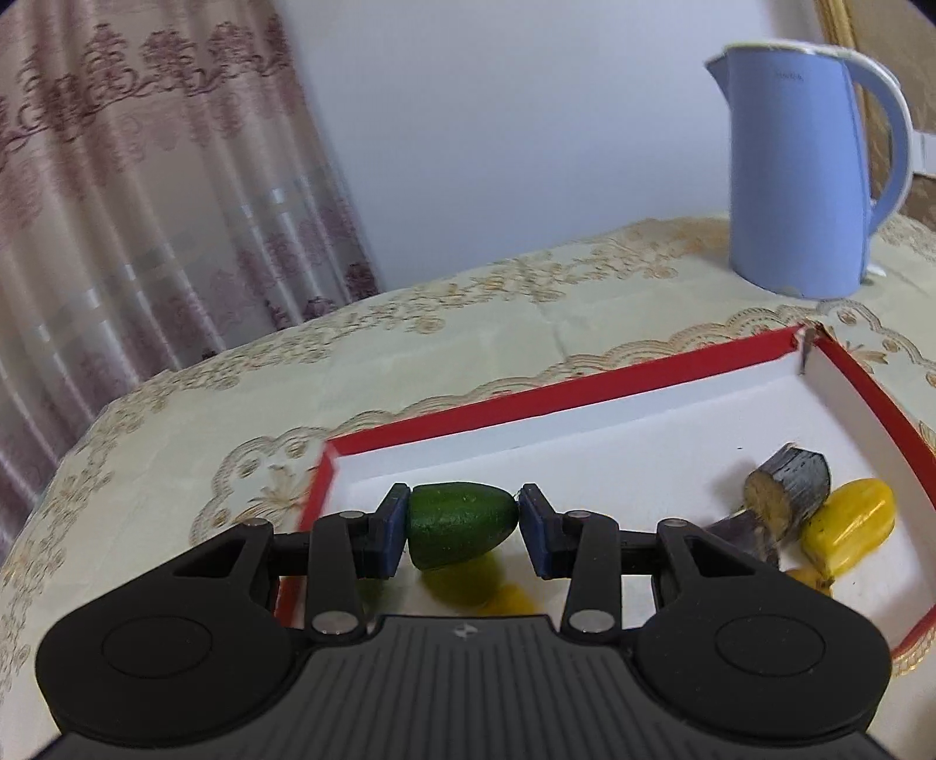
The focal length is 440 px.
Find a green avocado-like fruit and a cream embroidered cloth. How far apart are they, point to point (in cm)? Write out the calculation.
Green avocado-like fruit: pixel (453, 521), depth ≈ 12.7 cm
Cream embroidered cloth: pixel (216, 444), depth ≈ 35.1 cm
Gap in the image plane ≈ 22.3 cm
Depth gap = 35.1 - 12.7 = 22.4 cm
Total distance = √(gap in the image plane² + depth gap²) = √(22.3² + 22.4²) = 31.6 cm
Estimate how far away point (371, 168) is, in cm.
104.5
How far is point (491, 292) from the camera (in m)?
0.443
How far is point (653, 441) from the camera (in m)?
0.225
